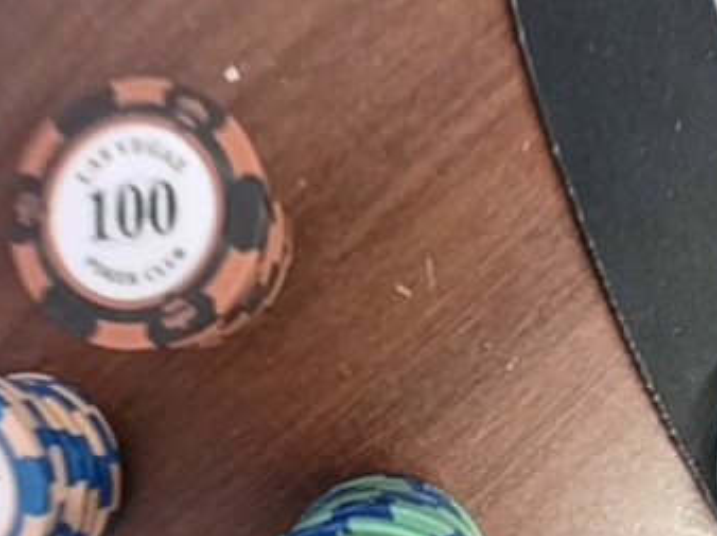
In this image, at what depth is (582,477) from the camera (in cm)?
13.2

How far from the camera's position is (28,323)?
0.463 feet

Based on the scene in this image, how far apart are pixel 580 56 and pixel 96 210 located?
0.097 m

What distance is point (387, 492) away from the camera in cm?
11.7

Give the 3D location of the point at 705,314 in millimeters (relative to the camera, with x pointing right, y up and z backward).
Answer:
(69, -9, -131)

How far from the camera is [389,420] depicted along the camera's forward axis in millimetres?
135

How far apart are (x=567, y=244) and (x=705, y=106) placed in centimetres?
4.2

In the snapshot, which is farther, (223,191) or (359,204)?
(359,204)

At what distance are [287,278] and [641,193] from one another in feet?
0.235

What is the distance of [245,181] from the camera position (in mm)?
99

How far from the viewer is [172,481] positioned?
0.137 meters

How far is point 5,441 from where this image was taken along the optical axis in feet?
0.367

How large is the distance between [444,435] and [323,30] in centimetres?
8.5

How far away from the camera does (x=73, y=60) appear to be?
0.144 meters

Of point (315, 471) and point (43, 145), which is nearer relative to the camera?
point (43, 145)

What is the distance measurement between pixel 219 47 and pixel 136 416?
0.078m

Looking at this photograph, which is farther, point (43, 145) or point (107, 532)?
point (107, 532)

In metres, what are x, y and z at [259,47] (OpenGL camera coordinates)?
(-0.020, 0.045, -0.142)

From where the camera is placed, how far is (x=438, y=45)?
13.9 centimetres

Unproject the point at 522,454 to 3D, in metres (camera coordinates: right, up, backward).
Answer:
(0.032, -0.036, -0.133)

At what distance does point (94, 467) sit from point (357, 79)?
92 mm
